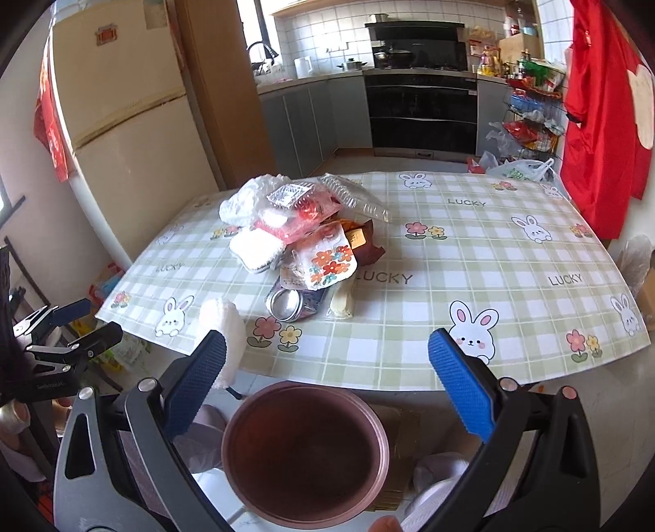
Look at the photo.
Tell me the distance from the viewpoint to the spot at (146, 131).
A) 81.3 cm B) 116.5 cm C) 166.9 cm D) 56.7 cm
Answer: D)
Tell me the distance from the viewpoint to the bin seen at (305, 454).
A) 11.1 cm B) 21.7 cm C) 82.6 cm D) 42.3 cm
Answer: D)
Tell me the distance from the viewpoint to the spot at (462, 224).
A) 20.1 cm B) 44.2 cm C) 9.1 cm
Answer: B)
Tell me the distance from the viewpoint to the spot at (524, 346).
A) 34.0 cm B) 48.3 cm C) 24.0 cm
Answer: C)
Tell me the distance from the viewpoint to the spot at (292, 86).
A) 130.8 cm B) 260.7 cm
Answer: A)
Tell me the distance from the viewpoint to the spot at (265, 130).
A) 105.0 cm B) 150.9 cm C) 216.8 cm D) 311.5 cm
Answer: A)
